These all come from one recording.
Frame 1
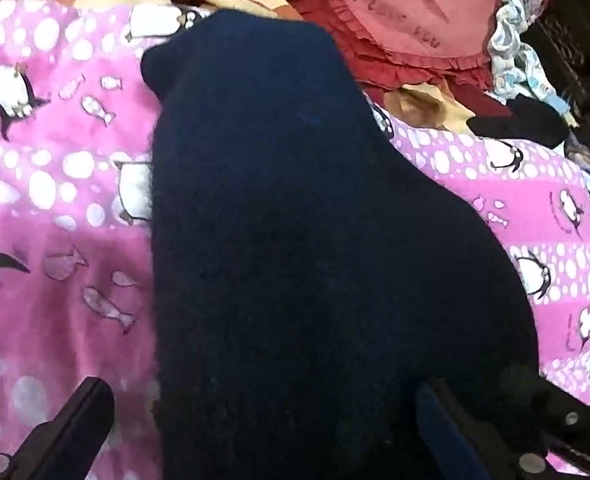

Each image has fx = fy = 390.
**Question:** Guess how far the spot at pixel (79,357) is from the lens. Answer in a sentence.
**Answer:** The spot at pixel (79,357) sits about 0.113 m away.

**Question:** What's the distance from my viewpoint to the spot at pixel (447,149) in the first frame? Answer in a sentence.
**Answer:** It's 0.382 m away.

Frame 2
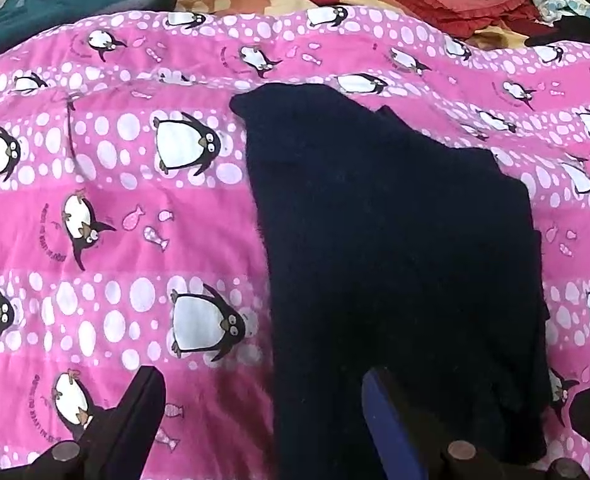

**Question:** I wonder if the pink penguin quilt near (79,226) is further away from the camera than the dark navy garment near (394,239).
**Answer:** Yes.

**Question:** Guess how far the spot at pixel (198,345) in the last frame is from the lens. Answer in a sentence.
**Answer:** The depth is 0.245 m.

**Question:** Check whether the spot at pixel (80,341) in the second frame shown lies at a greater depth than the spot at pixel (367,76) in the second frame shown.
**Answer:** No.

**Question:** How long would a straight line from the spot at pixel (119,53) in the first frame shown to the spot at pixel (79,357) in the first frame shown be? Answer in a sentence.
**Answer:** I'd say 0.193 m.

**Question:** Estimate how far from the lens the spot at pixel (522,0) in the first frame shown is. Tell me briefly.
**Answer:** Depth: 0.591 m.

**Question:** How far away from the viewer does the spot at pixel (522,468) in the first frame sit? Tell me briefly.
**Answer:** About 0.064 m.

